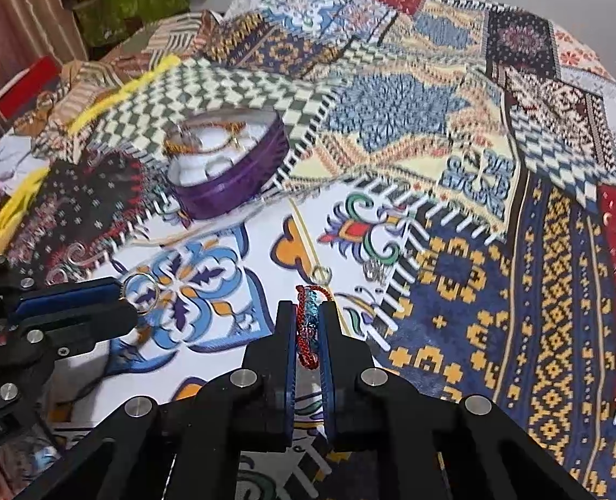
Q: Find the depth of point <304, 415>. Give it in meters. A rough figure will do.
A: 0.12 m
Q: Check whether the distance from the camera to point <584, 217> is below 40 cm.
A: Yes
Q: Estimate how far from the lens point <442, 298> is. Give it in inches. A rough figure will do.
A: 6 in
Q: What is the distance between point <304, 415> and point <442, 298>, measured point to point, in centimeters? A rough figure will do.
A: 9 cm
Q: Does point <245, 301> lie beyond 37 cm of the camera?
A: No
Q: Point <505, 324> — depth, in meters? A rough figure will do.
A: 0.15 m
